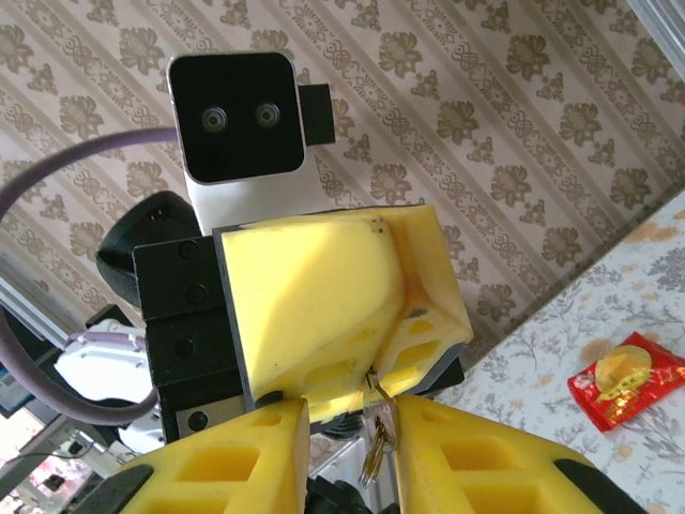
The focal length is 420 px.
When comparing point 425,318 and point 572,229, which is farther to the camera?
point 572,229

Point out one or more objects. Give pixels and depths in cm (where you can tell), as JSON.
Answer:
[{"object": "key", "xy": [374, 444]}, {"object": "red packet", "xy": [626, 380], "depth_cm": 40.6}]

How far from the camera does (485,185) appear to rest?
675 mm

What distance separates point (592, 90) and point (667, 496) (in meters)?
0.568

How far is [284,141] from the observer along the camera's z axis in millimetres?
148

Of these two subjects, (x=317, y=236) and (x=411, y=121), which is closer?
(x=317, y=236)

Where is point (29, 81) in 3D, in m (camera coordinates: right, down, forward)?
(-0.493, -0.272, 0.644)

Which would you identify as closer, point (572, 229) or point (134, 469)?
point (134, 469)

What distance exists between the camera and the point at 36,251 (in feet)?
2.301

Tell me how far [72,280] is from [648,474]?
82.2cm

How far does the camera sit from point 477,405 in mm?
572

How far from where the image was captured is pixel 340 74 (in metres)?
0.641

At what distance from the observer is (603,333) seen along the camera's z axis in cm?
50.1

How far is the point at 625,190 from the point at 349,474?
2.116 ft

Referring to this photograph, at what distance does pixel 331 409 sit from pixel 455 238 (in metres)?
0.623

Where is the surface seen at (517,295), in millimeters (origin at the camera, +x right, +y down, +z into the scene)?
(293, 65, 710)

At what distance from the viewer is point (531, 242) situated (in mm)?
693

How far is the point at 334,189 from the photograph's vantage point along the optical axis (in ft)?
2.210
